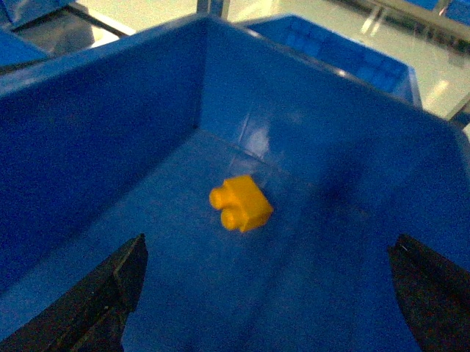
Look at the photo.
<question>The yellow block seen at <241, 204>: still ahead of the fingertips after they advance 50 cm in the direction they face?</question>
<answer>no</answer>
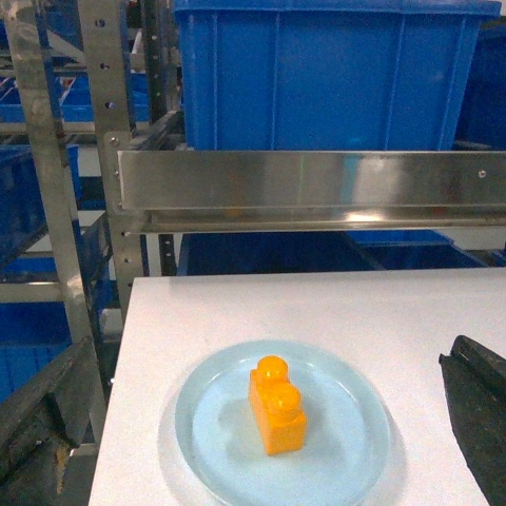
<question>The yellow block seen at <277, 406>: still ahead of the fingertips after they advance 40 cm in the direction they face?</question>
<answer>no</answer>
